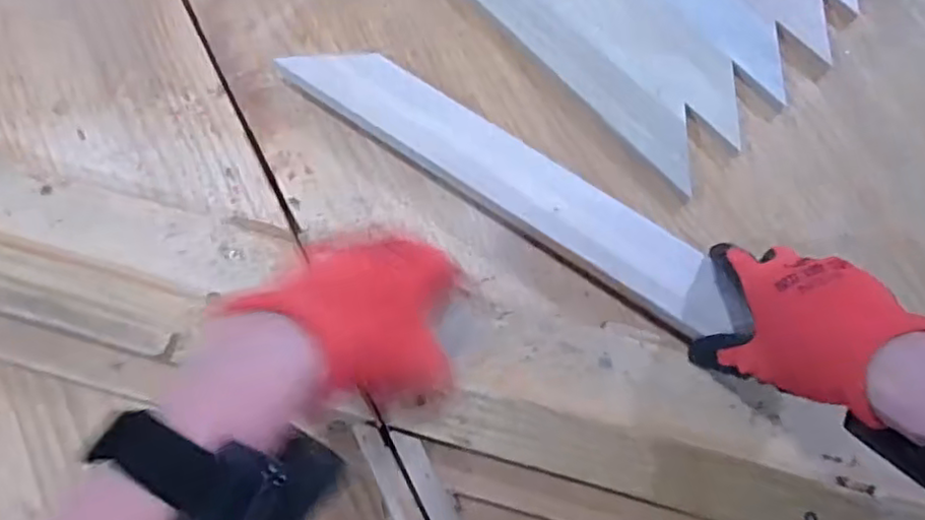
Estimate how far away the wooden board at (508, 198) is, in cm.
50.4
